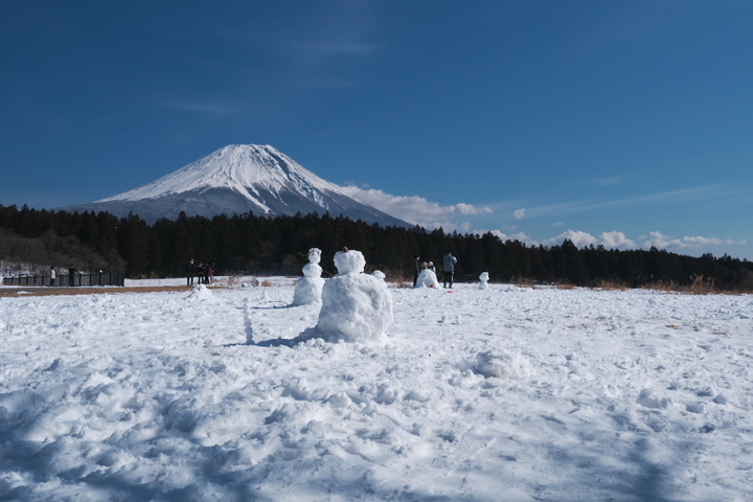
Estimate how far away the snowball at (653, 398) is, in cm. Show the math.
Opposite edges: (639, 393), (666, 407)
Physical span ≈ 26.1 cm
Span in the image = √((666 - 639)² + (407 - 393)²) = 30 px
Focal length ≈ 470 px
Distance = focal length · physical span / span in the image = 470 · 26.1 / 30 = 408.9 cm
